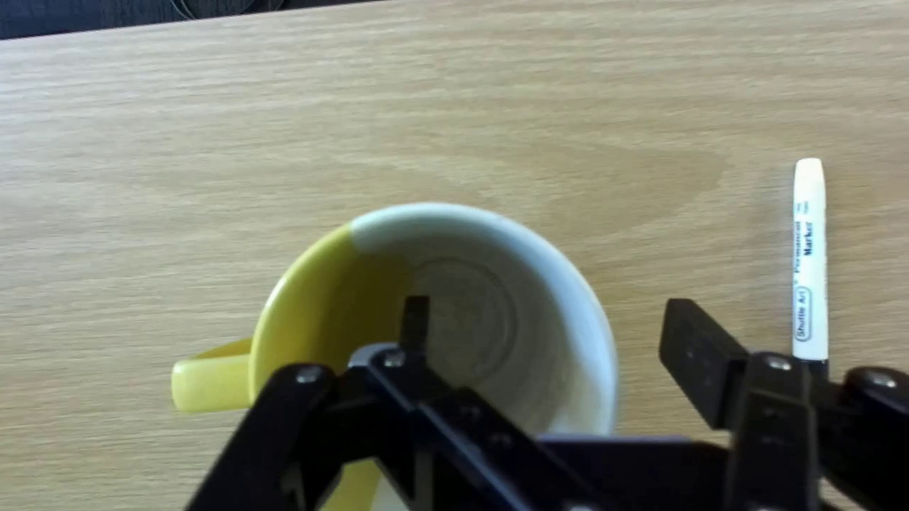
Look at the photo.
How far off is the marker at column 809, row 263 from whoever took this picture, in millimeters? 222 mm
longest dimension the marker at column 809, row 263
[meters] 0.09 m
